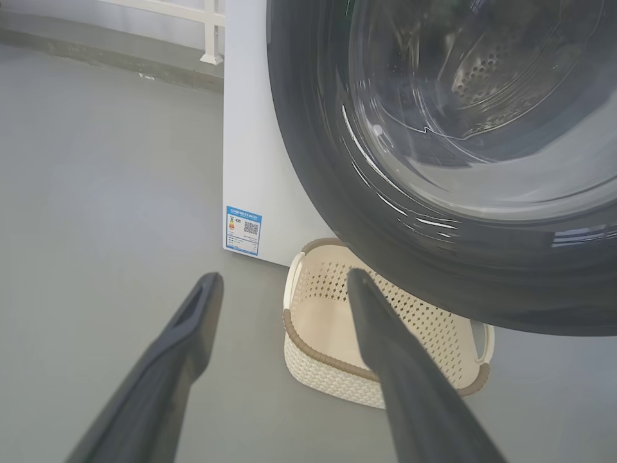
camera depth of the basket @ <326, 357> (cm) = 39.0
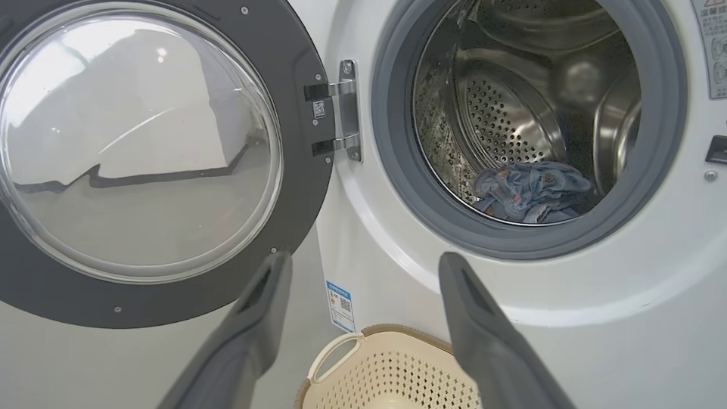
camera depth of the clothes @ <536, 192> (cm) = 52.5
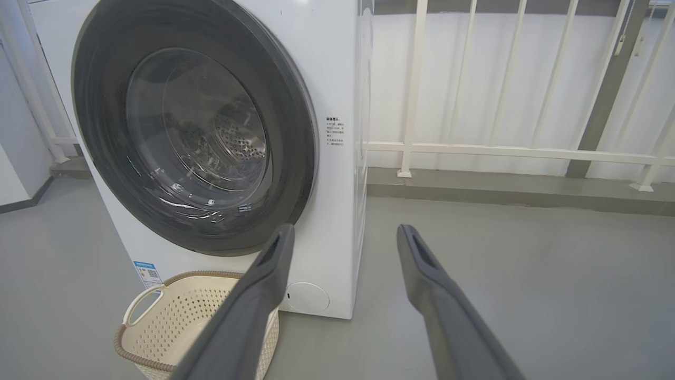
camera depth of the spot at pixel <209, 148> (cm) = 49.2
